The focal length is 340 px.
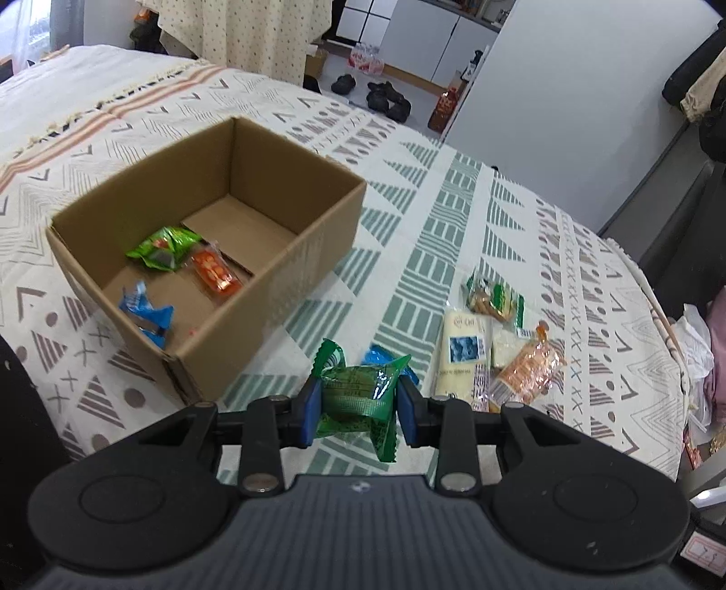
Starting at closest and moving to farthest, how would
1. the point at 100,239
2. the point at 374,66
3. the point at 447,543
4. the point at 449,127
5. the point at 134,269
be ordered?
the point at 447,543
the point at 100,239
the point at 134,269
the point at 449,127
the point at 374,66

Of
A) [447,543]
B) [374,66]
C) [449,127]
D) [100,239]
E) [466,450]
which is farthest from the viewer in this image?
[374,66]

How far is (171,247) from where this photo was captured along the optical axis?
0.796 feet

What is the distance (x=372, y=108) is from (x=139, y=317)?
1839 mm

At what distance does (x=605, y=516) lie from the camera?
0.04 metres

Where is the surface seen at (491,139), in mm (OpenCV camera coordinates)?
(615, -757, 1360)

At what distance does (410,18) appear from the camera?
1.82m

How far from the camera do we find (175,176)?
0.790 feet

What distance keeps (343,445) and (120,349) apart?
184 millimetres

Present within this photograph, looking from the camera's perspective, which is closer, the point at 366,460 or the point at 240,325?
the point at 240,325

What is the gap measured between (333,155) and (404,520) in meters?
0.48

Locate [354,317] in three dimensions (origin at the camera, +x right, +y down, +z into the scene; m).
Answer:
(-0.004, 0.014, 0.290)

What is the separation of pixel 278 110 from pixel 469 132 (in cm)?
118.7

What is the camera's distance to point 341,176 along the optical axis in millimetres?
252

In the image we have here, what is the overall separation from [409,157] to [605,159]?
1.27 metres

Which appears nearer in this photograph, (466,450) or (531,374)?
(466,450)

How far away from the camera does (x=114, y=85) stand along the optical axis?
0.46 metres

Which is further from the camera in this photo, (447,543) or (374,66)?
(374,66)

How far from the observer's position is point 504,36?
0.99 meters

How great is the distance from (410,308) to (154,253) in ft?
0.77

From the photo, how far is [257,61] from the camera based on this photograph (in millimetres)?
698

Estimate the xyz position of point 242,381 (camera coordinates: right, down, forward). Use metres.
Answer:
(-0.084, 0.058, 0.229)

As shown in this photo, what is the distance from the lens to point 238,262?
275mm
